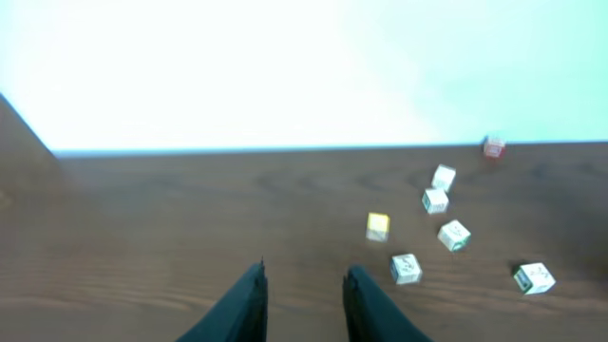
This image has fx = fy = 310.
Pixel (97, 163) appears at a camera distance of 27.6 in.
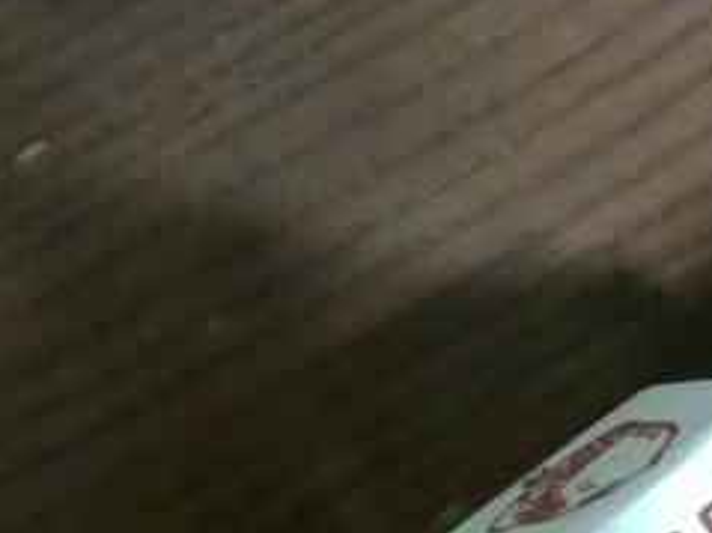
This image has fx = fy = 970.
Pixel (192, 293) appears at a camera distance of 4.0 in.
